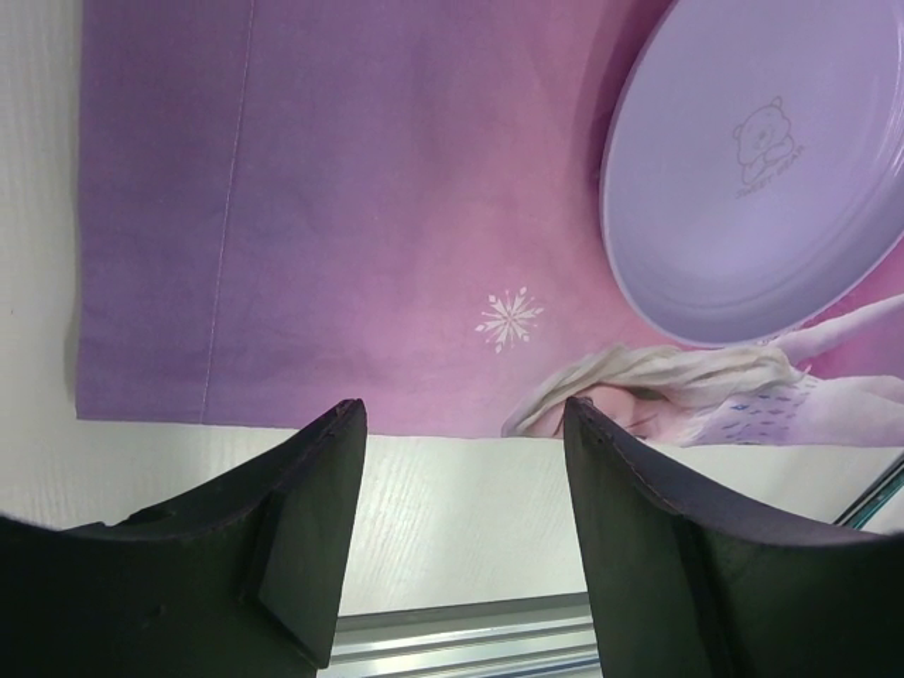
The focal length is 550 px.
How distant is the plate at [763, 184] from the gripper fingertips, in centimetres?
22.2 centimeters
